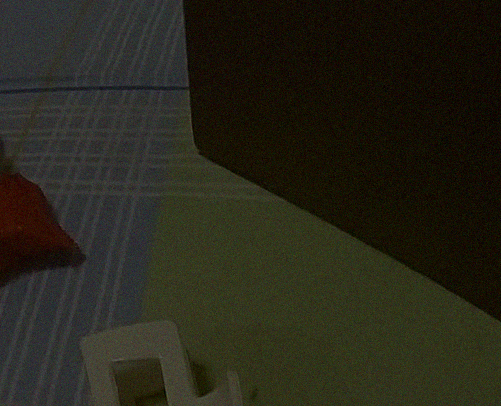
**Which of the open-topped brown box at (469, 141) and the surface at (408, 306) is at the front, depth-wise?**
the open-topped brown box at (469, 141)

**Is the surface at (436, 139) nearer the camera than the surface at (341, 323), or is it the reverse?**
the surface at (436, 139)

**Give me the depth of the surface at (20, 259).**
about 21.6 centimeters

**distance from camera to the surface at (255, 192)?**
about 24.9 centimeters

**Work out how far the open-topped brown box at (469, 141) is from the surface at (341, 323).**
about 8.1 centimeters

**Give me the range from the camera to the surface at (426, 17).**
about 15.3 centimeters

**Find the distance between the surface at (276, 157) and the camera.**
about 23.2 centimeters

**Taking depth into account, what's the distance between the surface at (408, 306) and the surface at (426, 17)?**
about 10.9 centimeters

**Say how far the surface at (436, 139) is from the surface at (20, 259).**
about 15.9 centimeters

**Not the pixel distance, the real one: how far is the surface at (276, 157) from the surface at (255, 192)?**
about 2.3 centimeters

